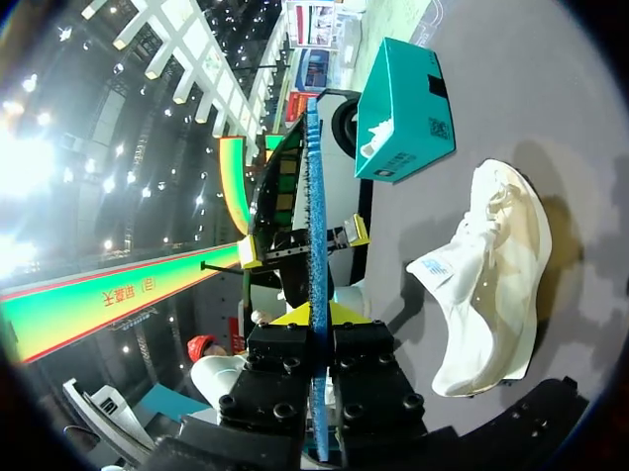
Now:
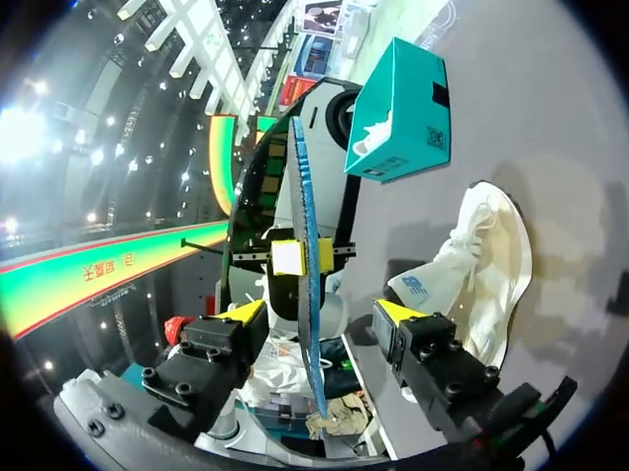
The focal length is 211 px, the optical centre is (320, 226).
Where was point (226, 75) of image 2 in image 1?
[229, 97]
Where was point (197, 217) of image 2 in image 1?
[215, 239]
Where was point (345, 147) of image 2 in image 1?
[353, 155]
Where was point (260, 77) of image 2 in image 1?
[262, 96]
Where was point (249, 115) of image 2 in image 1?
[256, 134]
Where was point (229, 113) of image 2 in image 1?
[236, 134]
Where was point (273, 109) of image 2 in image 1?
[280, 127]
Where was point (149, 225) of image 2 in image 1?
[167, 250]
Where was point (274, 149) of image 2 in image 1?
[286, 166]
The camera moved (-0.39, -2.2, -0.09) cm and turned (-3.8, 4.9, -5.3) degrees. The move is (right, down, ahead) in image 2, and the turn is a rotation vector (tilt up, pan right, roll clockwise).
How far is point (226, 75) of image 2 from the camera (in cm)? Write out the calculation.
In image 1: (229, 97)
Lens distortion: too large to triangulate
Estimated depth ≈ 536.8 cm
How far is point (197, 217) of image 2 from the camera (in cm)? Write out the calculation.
In image 1: (215, 239)
Lens distortion: too large to triangulate
Estimated depth ≈ 576.3 cm
